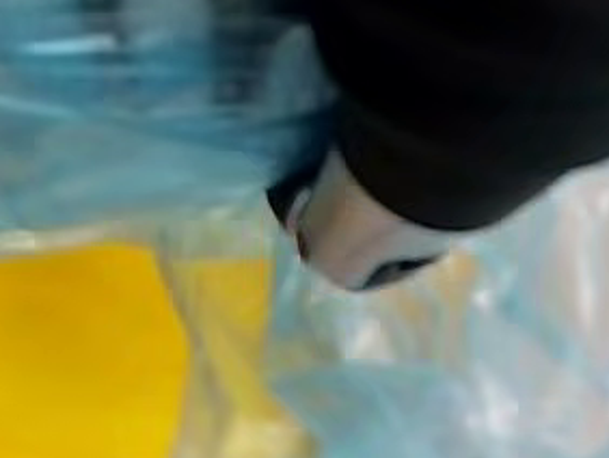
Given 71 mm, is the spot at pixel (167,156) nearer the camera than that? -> No.
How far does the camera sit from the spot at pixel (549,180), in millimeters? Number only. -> 82
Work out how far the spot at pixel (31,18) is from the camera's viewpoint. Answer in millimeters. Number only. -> 93
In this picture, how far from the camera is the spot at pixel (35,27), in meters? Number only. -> 0.094
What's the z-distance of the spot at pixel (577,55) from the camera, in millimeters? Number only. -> 64
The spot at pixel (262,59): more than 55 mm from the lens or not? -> Yes.
